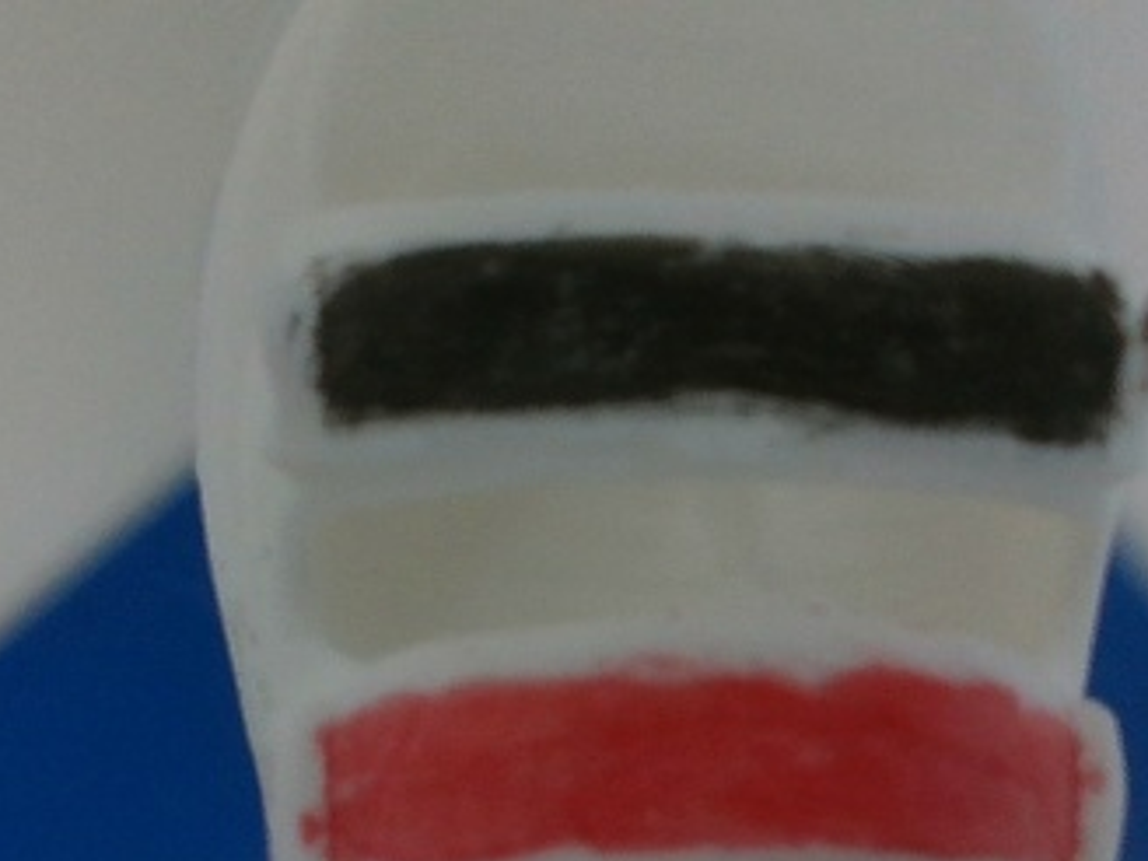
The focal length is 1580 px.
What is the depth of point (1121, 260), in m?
0.145
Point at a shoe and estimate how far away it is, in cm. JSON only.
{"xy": [670, 631], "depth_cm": 8.2}
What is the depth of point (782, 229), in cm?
8.2
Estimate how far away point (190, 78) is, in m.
0.148
